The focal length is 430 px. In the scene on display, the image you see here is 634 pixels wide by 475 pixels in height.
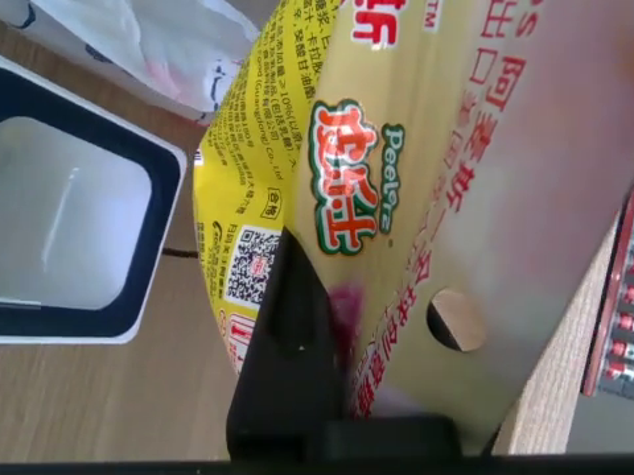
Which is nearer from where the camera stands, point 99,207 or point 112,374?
point 99,207

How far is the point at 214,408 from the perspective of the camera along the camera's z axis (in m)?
0.366

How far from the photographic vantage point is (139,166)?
166 mm

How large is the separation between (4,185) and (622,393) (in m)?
2.155

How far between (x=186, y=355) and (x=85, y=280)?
0.177 meters

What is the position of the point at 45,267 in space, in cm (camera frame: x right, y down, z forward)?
(-9.3, 1.0, 14.2)

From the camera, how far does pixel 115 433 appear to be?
26.9 centimetres

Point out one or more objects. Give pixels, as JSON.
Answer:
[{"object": "packet", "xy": [400, 172]}]

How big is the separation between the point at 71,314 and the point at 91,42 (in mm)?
98

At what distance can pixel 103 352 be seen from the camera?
0.245 metres

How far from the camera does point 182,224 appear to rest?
27.7cm

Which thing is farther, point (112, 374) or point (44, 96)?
point (112, 374)

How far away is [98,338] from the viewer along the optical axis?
165 mm

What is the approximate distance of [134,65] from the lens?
6.12 inches

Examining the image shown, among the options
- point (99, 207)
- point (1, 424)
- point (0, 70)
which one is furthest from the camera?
point (1, 424)

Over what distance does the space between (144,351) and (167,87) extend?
0.181m

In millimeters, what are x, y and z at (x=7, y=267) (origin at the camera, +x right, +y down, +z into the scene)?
(-99, 10, 131)

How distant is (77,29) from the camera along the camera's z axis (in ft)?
0.454
